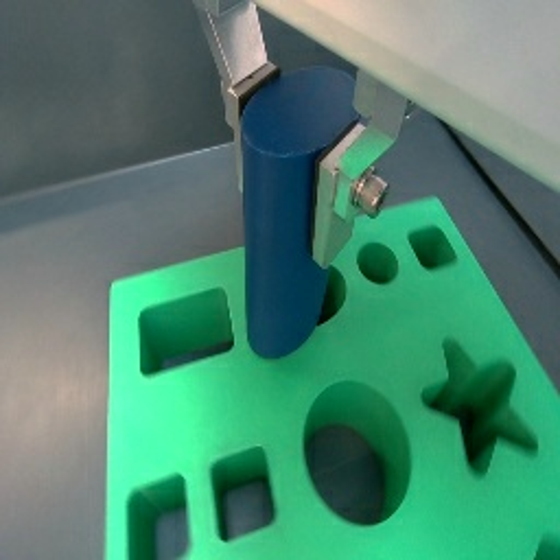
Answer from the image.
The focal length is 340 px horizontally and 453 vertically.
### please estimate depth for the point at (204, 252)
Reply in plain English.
28.5 cm, roughly.

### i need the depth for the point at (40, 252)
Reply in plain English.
28.5 cm, roughly.

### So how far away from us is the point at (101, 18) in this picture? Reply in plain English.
Around 26.5 cm.

